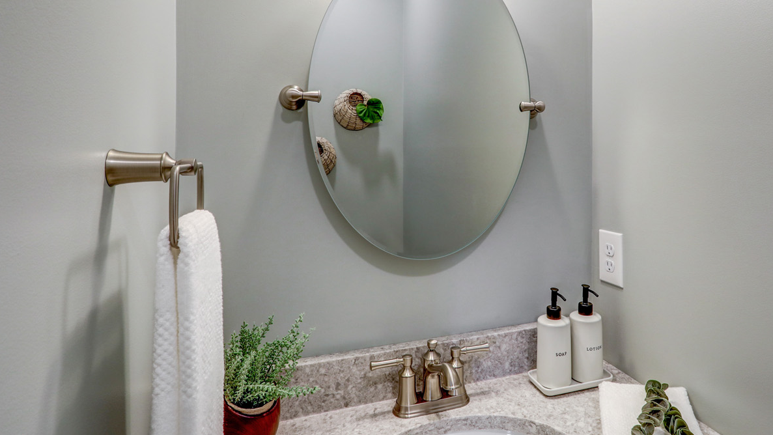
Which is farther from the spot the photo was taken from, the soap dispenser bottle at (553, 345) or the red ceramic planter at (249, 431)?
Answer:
soap dispenser bottle
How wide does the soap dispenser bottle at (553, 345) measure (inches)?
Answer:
2.7
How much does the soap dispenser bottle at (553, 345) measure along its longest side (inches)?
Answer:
7.9
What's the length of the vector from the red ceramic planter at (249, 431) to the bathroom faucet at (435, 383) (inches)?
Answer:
13.5
